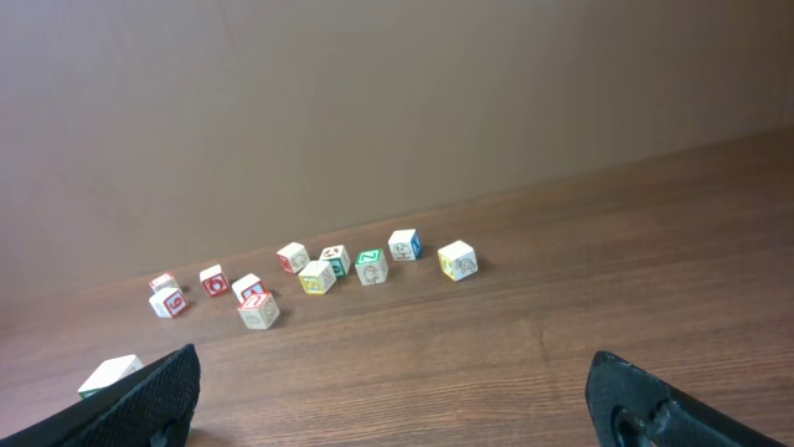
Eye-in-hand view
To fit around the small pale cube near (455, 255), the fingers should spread 42 mm.
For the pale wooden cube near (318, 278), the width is 44 mm.
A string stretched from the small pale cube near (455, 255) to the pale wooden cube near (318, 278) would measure 168 mm.
